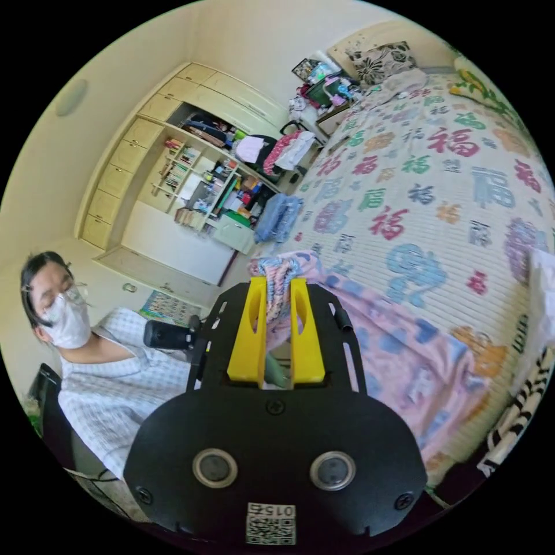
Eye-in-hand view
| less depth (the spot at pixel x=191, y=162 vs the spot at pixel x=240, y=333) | spot at pixel x=240, y=333 |
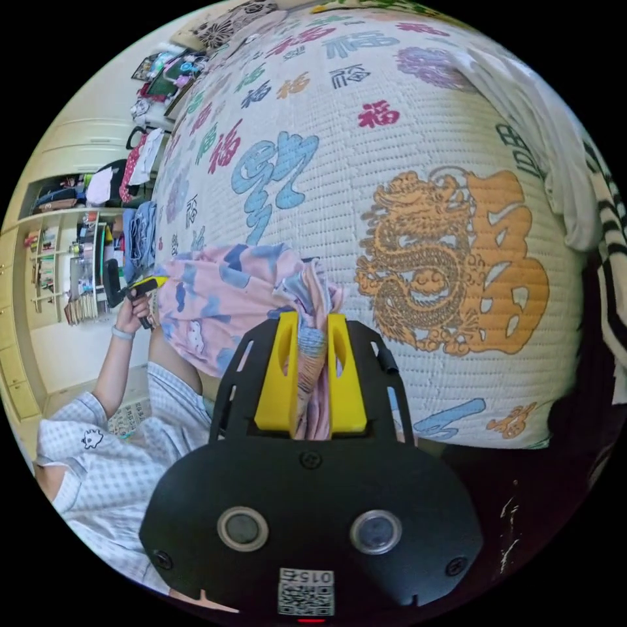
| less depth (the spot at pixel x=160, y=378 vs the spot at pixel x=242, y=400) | spot at pixel x=242, y=400 |
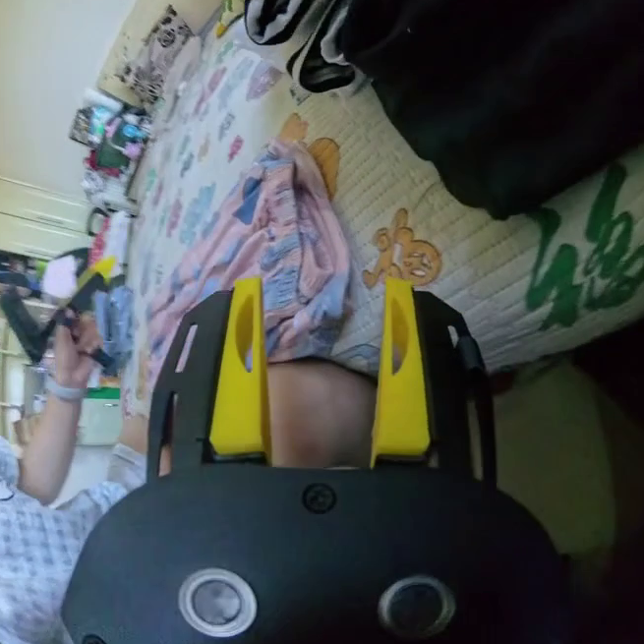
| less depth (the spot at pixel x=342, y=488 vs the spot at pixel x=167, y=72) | spot at pixel x=342, y=488 |
